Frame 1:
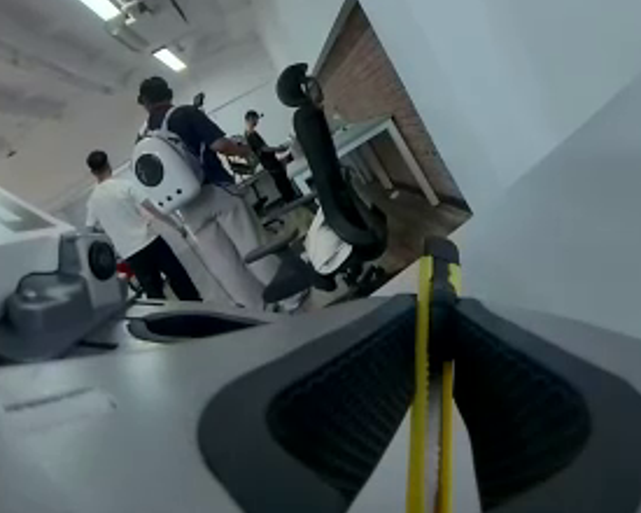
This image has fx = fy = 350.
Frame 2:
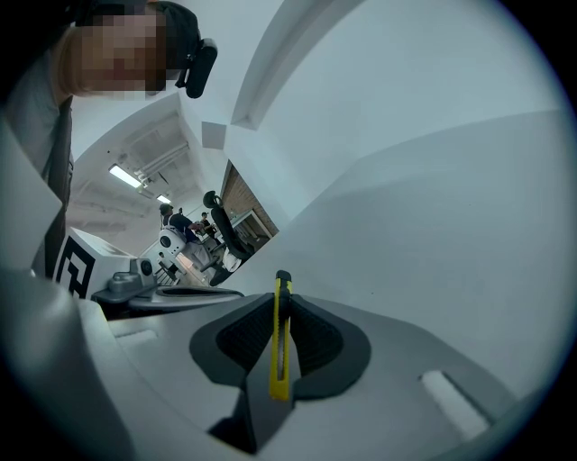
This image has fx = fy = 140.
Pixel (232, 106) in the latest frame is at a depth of 0.714 m.
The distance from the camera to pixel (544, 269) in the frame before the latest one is 0.246 m.
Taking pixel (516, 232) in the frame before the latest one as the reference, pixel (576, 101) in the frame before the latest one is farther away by 0.383 m.
